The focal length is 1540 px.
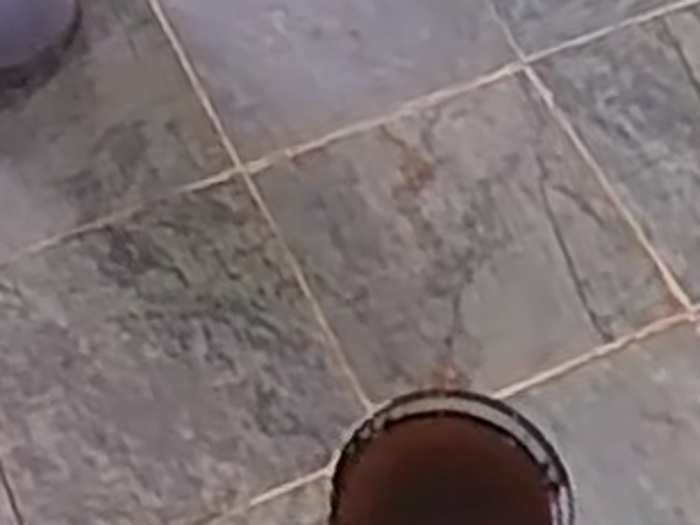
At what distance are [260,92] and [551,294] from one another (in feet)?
0.558

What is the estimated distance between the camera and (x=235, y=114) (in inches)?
28.74

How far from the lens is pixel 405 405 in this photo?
0.558 meters

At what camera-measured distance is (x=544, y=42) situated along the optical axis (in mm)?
774

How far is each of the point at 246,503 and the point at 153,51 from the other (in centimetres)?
23.9

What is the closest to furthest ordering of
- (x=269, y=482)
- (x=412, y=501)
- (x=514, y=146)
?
1. (x=412, y=501)
2. (x=269, y=482)
3. (x=514, y=146)

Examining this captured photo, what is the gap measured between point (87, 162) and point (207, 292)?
0.292 feet

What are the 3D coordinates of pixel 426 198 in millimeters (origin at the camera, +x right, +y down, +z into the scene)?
(35, -29, 711)

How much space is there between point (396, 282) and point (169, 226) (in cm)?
10.6

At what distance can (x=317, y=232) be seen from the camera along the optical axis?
700 mm

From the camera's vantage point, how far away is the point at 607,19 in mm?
774

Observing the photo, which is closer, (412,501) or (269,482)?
(412,501)

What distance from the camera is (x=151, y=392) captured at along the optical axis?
655 millimetres

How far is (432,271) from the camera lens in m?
0.690

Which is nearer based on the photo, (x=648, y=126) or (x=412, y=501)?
(x=412, y=501)

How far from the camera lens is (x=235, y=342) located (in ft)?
2.198

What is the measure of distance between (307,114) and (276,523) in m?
0.204

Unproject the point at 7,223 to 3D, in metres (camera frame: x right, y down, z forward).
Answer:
(-0.154, -0.017, 0.691)

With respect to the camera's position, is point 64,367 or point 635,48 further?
point 635,48

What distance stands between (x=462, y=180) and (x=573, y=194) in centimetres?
5.1

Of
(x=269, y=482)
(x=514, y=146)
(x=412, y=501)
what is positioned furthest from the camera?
(x=514, y=146)

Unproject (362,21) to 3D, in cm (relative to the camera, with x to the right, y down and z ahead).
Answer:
(0.6, -11.9, 76.0)

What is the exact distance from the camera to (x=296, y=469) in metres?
0.639
